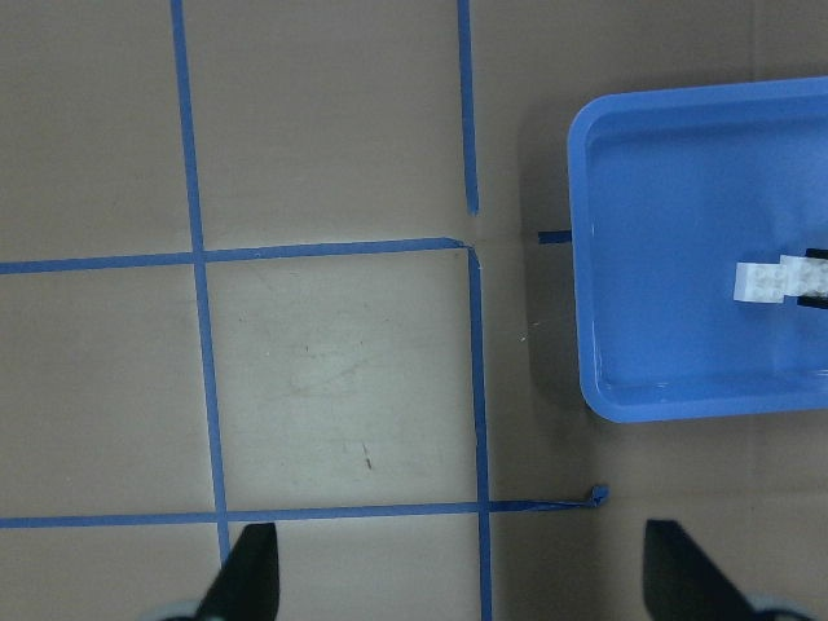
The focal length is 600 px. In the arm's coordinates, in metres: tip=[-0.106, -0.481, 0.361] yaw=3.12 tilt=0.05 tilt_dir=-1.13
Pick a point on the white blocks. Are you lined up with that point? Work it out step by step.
White blocks: at (778, 280)
Where the gripper would land: (444, 348)
Gap right in the image ≈ 0.277 m
Gap up in the image ≈ 0.054 m
Image right, in the arm's axes = (cos(yaw), sin(yaw)) = (cos(3.12), sin(3.12)) = (-1.000, 0.022)
Image up, in the arm's axes = (-sin(yaw), cos(yaw)) = (-0.022, -1.000)
Move = gap right · image right + gap up · image up = 0.277 · (-1.000, 0.022) + 0.054 · (-0.022, -1.000) = (-0.278, -0.048) m
Target = tip + move = (-0.106, -0.481) + (-0.278, -0.048) = (-0.384, -0.529) m
Distance to move = √((-0.278)² + (-0.048)²) = 0.282 m
Lined up (within 0.02 m)? 0.282 ≥ 0.02, so no
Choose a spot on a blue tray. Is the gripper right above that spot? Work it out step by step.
Blue tray: at (674, 259)
Where the gripper would land: (444, 348)
Gap right in the image ≈ 0.199 m
Gap up in the image ≈ 0.073 m
Image right, in the arm's axes = (cos(yaw), sin(yaw)) = (cos(3.12), sin(3.12)) = (-1.000, 0.022)
Image up, in the arm's axes = (-sin(yaw), cos(yaw)) = (-0.022, -1.000)
Move = gap right · image right + gap up · image up = 0.199 · (-1.000, 0.022) + 0.073 · (-0.022, -1.000) = (-0.201, -0.069) m
Target = tip + move = (-0.106, -0.481) + (-0.201, -0.069) = (-0.307, -0.550) m
Distance to move = √((-0.201)² + (-0.069)²) = 0.213 m
Lined up (within 0.02 m)? 0.213 ≥ 0.02, so no
